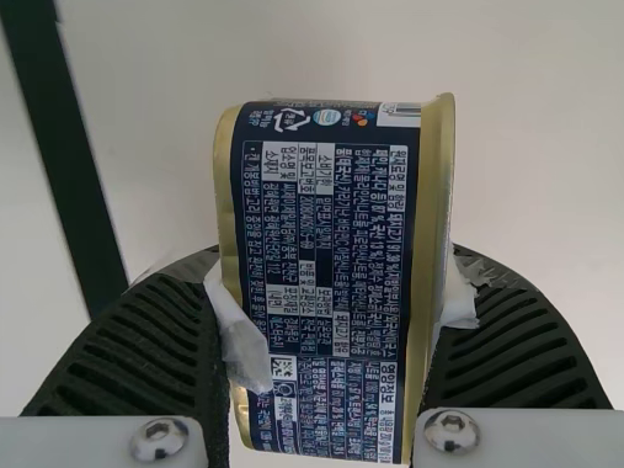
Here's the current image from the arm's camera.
Whats the length of the can
No need to be exact. Reply in plain English.
I make the can about 78 mm.

Give your best guess for how wide the can is. No need to be exact. Reply in plain English.
Around 45 mm, I'd say.

